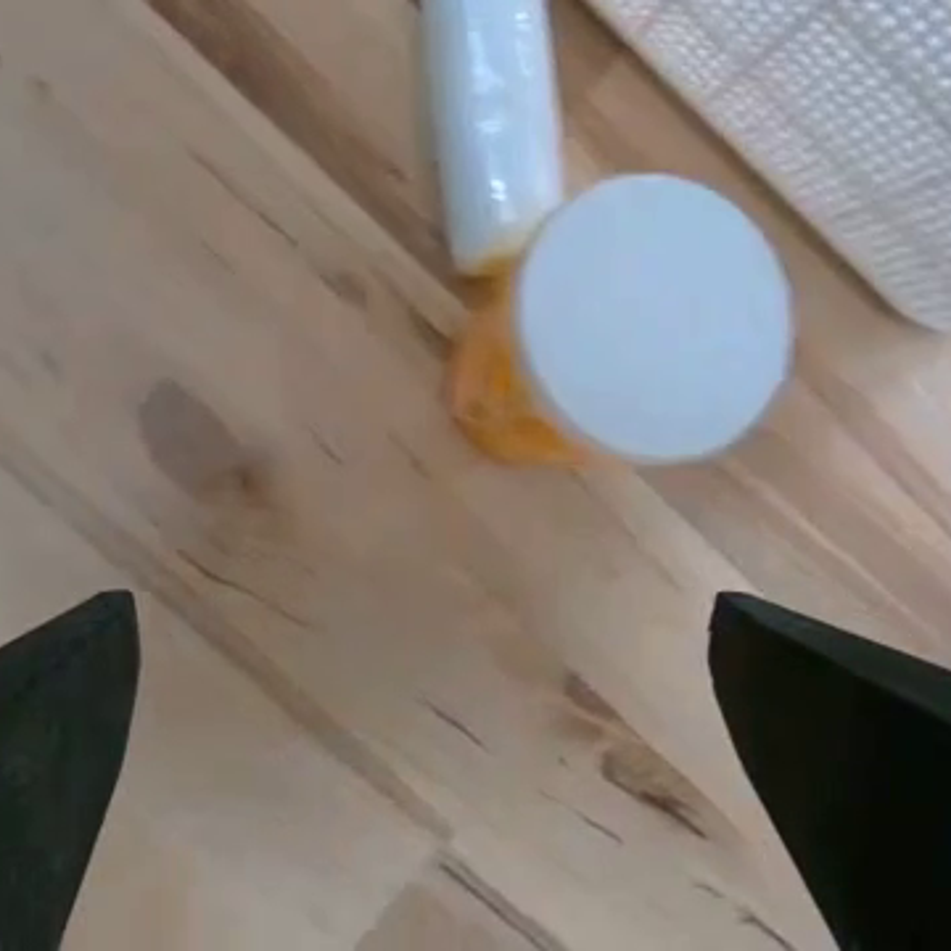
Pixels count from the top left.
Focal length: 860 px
<question>Suppose a toss meant for the white cap at (627, 334) hit the white tube at (482, 120) instead. Did it go wide to the right or left of the target, as seen by the camera? Answer in JSON.</question>
<answer>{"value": "left"}</answer>
<question>Which side of the white cap at (627, 334) would you tap to send it toward the middle of the picture, right or left? Answer in JSON.</question>
<answer>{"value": "right"}</answer>
